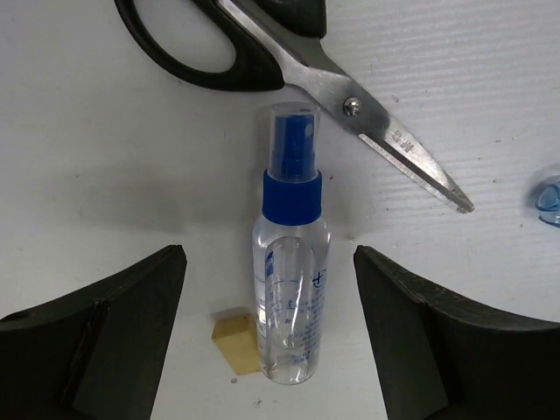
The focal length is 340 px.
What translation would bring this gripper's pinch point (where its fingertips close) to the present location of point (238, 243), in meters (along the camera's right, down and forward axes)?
(-0.015, -0.003, 0.014)

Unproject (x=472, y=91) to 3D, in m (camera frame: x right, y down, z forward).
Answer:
(0.069, -0.045, 0.124)

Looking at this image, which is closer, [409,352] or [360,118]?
[409,352]

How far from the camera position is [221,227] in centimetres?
15.9

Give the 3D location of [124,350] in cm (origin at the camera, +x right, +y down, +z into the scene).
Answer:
(-4.3, 3.7, 9.3)

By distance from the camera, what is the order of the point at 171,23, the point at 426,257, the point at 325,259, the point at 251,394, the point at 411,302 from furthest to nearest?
the point at 251,394 → the point at 426,257 → the point at 325,259 → the point at 171,23 → the point at 411,302

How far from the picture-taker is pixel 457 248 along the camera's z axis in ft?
0.521

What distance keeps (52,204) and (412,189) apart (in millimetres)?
162

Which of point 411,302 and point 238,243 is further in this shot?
point 238,243

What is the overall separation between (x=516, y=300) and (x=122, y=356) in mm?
182

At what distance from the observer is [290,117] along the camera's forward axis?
0.367 ft

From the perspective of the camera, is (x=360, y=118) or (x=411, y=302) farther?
(x=360, y=118)

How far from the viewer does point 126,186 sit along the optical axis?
0.494 ft

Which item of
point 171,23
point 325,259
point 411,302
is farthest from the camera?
point 325,259

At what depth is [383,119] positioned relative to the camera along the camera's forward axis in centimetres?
12.8

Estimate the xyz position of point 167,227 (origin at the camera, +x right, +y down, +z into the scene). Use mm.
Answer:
(-54, 6, 160)

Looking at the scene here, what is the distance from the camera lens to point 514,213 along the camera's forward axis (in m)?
0.148

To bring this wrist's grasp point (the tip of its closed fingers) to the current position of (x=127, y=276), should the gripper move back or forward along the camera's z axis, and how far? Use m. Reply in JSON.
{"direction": "back", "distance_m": 0.046}

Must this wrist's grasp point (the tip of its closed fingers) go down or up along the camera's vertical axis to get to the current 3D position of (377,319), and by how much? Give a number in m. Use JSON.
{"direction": "down", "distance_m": 0.019}

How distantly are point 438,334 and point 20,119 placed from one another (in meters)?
0.167

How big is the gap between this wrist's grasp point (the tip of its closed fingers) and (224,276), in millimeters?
37

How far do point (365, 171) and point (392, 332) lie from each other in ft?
0.221

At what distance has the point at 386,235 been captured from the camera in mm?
157

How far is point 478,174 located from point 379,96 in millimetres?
54

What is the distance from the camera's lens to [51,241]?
0.550 ft

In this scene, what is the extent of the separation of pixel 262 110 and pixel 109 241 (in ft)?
0.327

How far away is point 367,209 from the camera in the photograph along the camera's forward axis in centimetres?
15.1
